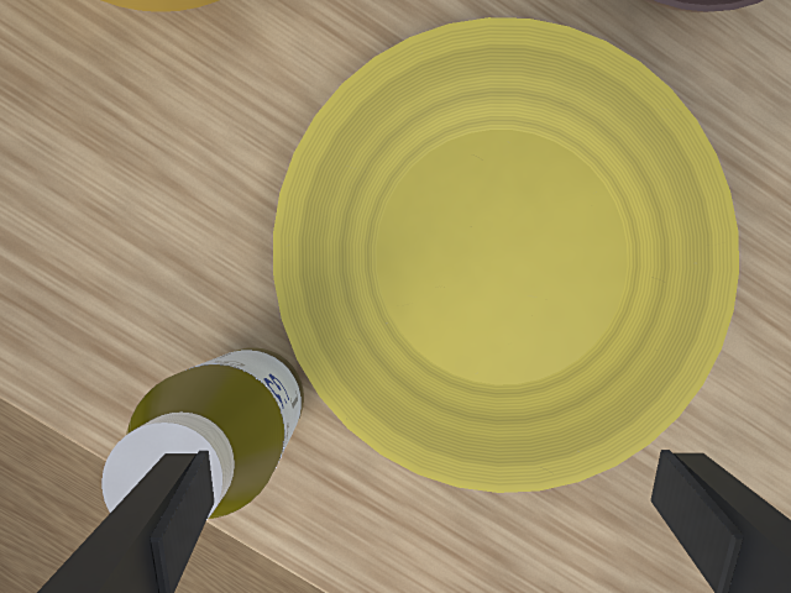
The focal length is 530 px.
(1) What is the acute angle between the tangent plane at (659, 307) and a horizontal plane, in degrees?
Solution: 20°
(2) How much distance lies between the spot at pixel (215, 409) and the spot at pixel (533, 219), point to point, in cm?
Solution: 17.6 cm
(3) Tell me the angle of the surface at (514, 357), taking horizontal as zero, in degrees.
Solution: 0°
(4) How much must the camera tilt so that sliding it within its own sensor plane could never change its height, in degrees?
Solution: 4°
